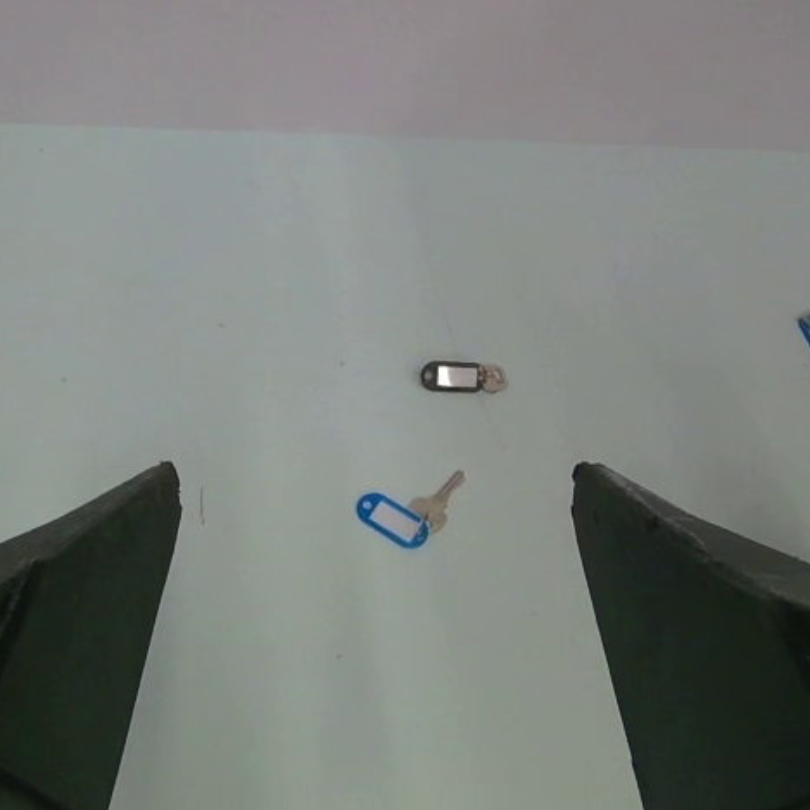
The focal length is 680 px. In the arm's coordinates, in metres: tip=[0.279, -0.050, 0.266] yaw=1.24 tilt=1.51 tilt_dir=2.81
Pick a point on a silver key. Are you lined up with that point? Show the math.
Silver key: at (430, 508)
Going straight down, the gripper lands at: (323, 718)
Offset right in the picture ≈ 0.063 m
Offset up in the picture ≈ 0.125 m
Picture right, in the arm's axes = (cos(yaw), sin(yaw)) = (cos(1.24), sin(1.24)) = (0.325, 0.946)
Picture up, in the arm's axes = (-sin(yaw), cos(yaw)) = (-0.946, 0.325)
Move = offset right × picture right + offset up × picture up = 0.063 × (0.325, 0.946) + 0.125 × (-0.946, 0.325) = (-0.098, 0.100) m
Target = tip + move = (0.279, -0.050) + (-0.098, 0.100) = (0.181, 0.050) m
Length of the move = √((-0.098)² + 0.100²) = 0.140 m
Lined up (within 0.02 m)? 0.140 ≥ 0.02, so no
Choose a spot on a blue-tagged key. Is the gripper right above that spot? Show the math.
Blue-tagged key: at (396, 522)
Going straight down, the gripper lands at: (323, 718)
Offset right in the picture ≈ 0.040 m
Offset up in the picture ≈ 0.113 m
Picture right, in the arm's axes = (cos(yaw), sin(yaw)) = (cos(1.24), sin(1.24)) = (0.325, 0.946)
Picture up, in the arm's axes = (-sin(yaw), cos(yaw)) = (-0.946, 0.325)
Move = offset right × picture right + offset up × picture up = 0.040 × (0.325, 0.946) + 0.113 × (-0.946, 0.325) = (-0.094, 0.075) m
Target = tip + move = (0.279, -0.050) + (-0.094, 0.075) = (0.185, 0.025) m
Length of the move = √((-0.094)² + 0.075²) = 0.120 m
Lined up (within 0.02 m)? 0.120 ≥ 0.02, so no
